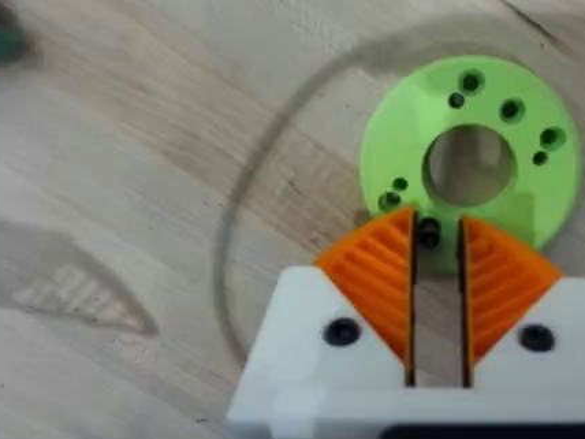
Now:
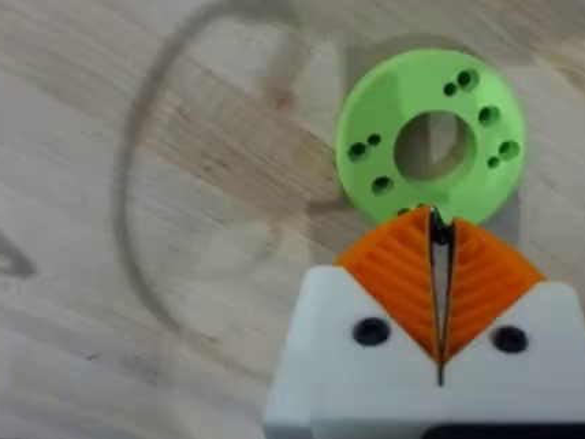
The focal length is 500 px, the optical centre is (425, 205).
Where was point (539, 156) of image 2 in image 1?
out of view
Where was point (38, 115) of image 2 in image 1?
[170, 187]
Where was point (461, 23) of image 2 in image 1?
[581, 91]
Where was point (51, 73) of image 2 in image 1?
[183, 148]
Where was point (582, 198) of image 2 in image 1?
out of view
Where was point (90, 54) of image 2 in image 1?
[216, 131]
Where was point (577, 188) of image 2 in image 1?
out of view
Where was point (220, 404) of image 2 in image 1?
out of view
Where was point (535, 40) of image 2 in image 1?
out of view
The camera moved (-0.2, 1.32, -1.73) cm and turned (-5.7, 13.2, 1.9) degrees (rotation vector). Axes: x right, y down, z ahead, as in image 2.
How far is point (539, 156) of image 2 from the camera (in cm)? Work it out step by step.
Same point in image 1: out of view, so can't triangulate
Depth by eye ≈ 25.6 cm
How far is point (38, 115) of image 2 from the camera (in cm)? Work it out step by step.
Same point in image 1: (170, 187)
Lens distortion: small
Corrected for the turn = (170, 187) rotated by (5.7, -13.2, -1.9) degrees = (-3, 142)
Shift in x = -3 - 38 = -41 px
Pixels from centre = -3 - 425 = -428 px
Depth = (focal length * move right - pixels from centre * move ahead) / shift = (500 * (-0.2) - (-428) * (-1.73)) / (-41) = (-100 - 740.44) / (-41) = -840.44 / (-41) = 20.5 cm
